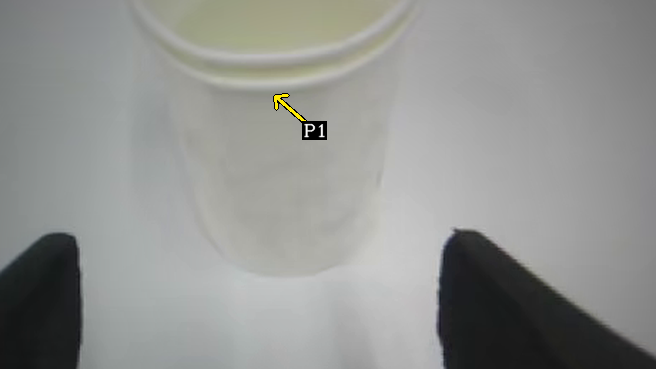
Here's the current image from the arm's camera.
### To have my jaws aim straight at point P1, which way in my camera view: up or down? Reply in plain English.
In the camera picture, the jaws need to travel toward point P1 by going up.

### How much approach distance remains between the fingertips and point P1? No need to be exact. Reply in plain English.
Projected onto the approach axis, the distance from the fingertips to point P1 comes to 28 mm.

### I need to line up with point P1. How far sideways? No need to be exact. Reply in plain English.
In the left-right direction, point P1 is displaced from the claw by 3 mm right.

